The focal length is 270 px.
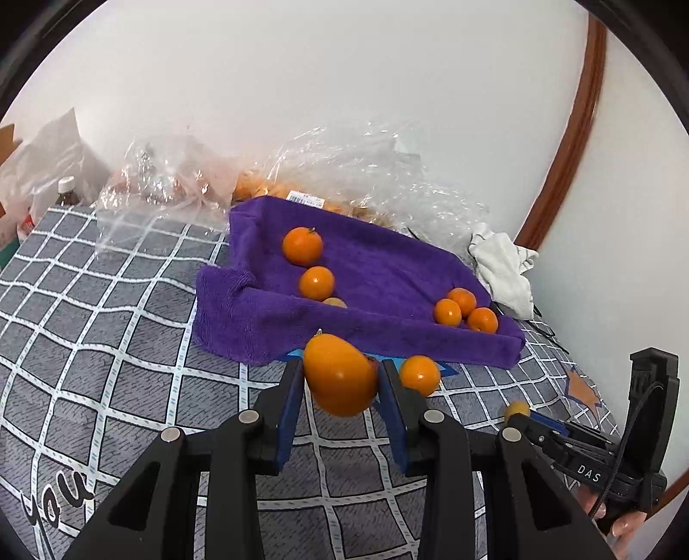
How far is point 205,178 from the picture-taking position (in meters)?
0.286

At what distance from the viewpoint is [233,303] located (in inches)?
6.22

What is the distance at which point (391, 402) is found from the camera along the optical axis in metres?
0.089

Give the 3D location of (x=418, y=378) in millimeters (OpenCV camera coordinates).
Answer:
(58, 60, 187)

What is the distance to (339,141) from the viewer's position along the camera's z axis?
39.8cm

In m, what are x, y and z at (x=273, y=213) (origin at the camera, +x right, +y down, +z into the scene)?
(-0.085, -0.108, 0.315)

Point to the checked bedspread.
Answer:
(107, 344)

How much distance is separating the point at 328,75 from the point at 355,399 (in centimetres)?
49.8

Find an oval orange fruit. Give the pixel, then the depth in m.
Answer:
(340, 374), 0.109 m

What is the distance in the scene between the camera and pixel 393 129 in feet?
1.409

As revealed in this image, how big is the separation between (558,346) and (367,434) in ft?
1.689

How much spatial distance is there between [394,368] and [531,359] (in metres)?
0.330

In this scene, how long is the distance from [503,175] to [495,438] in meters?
0.685

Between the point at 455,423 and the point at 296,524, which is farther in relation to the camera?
the point at 296,524

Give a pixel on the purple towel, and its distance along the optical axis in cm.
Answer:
[366, 275], 31.5 cm

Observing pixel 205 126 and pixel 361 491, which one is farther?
pixel 205 126

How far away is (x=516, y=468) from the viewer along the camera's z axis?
51mm

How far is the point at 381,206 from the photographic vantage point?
440 millimetres

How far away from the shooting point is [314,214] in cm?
34.2

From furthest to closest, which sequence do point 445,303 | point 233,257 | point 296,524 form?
point 445,303 → point 233,257 → point 296,524
